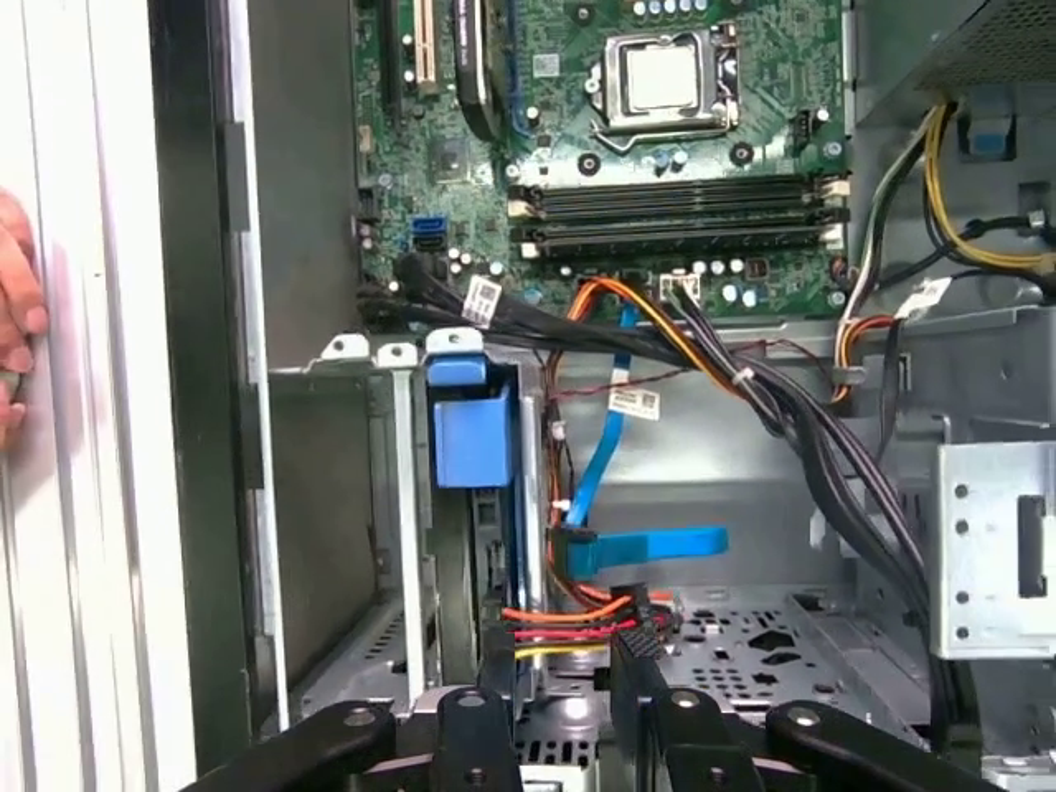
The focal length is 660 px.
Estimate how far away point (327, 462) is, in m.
0.294
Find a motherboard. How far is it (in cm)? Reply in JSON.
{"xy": [548, 144], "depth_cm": 33.2}
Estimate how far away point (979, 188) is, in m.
0.321
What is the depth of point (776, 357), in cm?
32.9
